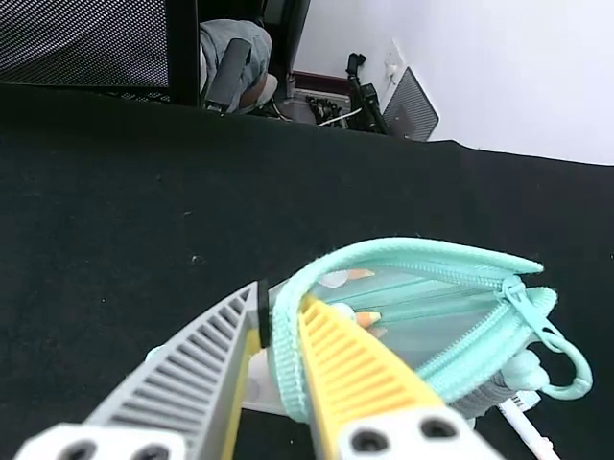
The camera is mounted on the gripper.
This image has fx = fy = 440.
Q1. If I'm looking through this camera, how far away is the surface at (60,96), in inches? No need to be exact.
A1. 13 inches, roughly.

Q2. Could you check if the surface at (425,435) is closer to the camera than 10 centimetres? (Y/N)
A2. Y

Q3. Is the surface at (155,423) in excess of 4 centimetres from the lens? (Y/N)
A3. Y

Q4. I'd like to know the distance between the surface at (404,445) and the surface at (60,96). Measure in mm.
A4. Approximately 339 millimetres.

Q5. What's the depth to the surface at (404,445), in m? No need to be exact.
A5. Maybe 0.08 metres.

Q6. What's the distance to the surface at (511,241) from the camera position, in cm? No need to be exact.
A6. It's about 34 centimetres away.

